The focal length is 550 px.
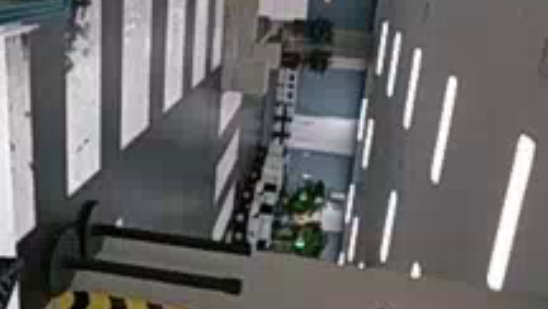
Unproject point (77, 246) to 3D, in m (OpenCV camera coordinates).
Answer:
(-0.979, 0.461, 2.665)

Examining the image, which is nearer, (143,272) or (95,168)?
(143,272)

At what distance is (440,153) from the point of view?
6.563 metres

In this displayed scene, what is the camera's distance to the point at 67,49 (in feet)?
7.815

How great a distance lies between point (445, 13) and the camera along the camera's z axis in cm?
714.1

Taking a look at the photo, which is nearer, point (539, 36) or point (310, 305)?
point (310, 305)

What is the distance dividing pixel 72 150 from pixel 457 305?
6.988 ft

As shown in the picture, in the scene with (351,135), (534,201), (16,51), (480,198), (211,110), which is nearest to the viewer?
(16,51)

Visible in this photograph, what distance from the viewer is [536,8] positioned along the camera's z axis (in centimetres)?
428.1

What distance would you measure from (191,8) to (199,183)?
6.959 feet

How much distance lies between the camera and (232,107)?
779.4 cm

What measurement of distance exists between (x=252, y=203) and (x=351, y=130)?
3.876m

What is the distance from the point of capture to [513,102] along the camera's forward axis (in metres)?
4.533

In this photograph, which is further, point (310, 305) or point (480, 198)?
point (480, 198)

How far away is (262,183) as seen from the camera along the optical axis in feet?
35.824

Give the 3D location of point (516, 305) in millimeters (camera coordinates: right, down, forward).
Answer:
(1260, 791, 3084)

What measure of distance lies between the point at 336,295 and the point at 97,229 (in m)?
1.323

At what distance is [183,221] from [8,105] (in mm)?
3621

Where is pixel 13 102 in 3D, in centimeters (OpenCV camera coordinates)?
(-98.7, -19.6, 198.3)

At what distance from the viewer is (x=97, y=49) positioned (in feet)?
8.974

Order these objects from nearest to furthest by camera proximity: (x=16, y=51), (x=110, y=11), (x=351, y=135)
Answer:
(x=16, y=51) → (x=110, y=11) → (x=351, y=135)

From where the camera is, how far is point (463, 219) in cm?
549.5

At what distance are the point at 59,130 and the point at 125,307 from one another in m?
0.911
